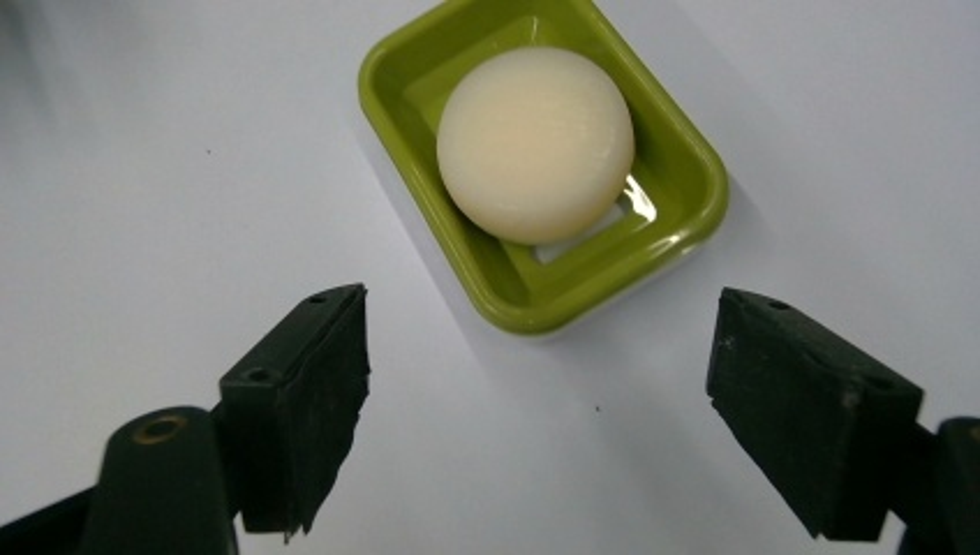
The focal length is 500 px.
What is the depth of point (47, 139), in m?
0.257
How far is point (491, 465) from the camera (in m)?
0.183
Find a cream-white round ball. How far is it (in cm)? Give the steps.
Location: (535, 126)
Edges: (447, 189), (623, 101)
Size in pixels = sqrt((623 - 447)^2 + (189 - 101)^2) = 197 px
True size ≈ 6.4 cm
Distance = focal length * true size / size in pixels = 500 * 6.4 / 197 = 16.2 cm
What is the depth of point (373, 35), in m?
0.237
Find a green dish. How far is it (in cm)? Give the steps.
Location: (634, 253)
Edges: (422, 211), (652, 78)
Size in pixels = sqrt((652 - 422)^2 + (211 - 78)^2) = 266 px
True size ≈ 9.1 cm
Distance = focal length * true size / size in pixels = 500 * 9.1 / 266 = 17.1 cm
